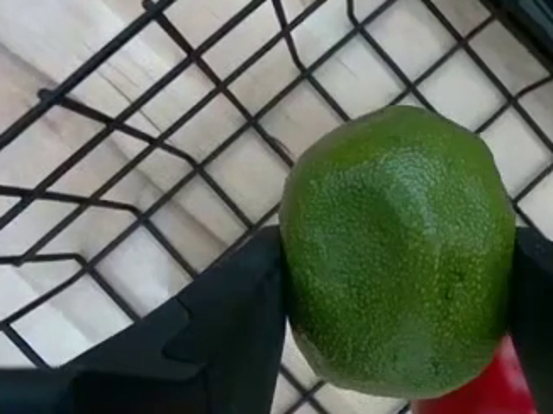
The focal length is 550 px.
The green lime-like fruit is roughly 4 cm across.
